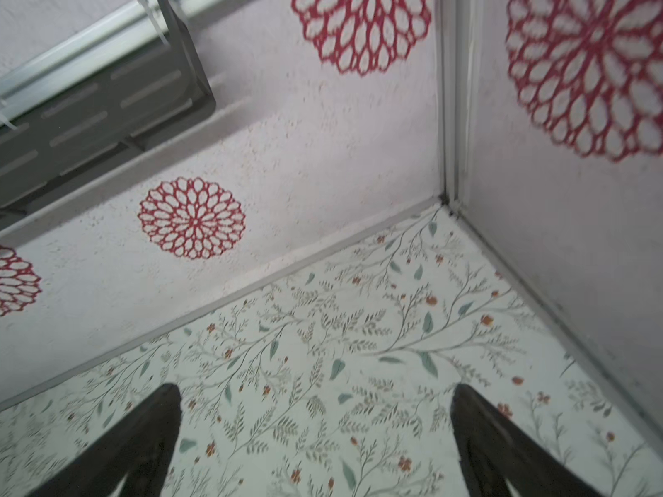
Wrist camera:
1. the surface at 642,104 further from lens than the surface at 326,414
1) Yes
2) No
2
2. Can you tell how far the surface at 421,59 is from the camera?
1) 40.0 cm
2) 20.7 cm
1
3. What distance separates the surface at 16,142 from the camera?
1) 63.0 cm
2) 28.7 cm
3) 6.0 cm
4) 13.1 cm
2
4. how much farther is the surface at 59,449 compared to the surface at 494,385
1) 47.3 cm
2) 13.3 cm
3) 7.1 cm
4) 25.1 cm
2
